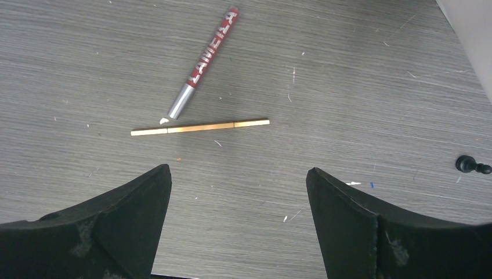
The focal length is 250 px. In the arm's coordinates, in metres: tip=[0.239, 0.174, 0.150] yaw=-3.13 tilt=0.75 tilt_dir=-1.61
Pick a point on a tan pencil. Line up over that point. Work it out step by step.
Tan pencil: at (156, 131)
Where the gripper would land: (234, 143)
Offset right in the image ≈ -0.085 m
Offset up in the image ≈ 0.015 m
Image right, in the arm's axes = (cos(yaw), sin(yaw)) = (cos(-3.13), sin(-3.13)) = (-1.000, -0.012)
Image up, in the arm's axes = (-sin(yaw), cos(yaw)) = (0.012, -1.000)
Move = offset right × image right + offset up × image up = -0.085 × (-1.000, -0.012) + 0.015 × (0.012, -1.000) = (0.085, -0.014) m
Goal = tip + move = (0.239, 0.174) + (0.085, -0.014) = (0.324, 0.160) m
Length of the move = √(0.085² + (-0.014)²) = 0.086 m
Lined up already (within 0.02 m)? 0.086 ≥ 0.02, so no
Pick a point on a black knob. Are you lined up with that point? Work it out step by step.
Black knob: at (467, 165)
Where the gripper would land: (234, 143)
Offset right in the image ≈ 0.283 m
Offset up in the image ≈ -0.028 m
Image right, in the arm's axes = (cos(yaw), sin(yaw)) = (cos(-3.13), sin(-3.13)) = (-1.000, -0.012)
Image up, in the arm's axes = (-sin(yaw), cos(yaw)) = (0.012, -1.000)
Move = offset right × image right + offset up × image up = 0.283 × (-1.000, -0.012) + (-0.028) × (0.012, -1.000) = (-0.283, 0.025) m
Goal = tip + move = (0.239, 0.174) + (-0.283, 0.025) = (-0.044, 0.199) m
Length of the move = √((-0.283)² + 0.025²) = 0.284 m
Lined up (within 0.02 m)? 0.284 ≥ 0.02, so no
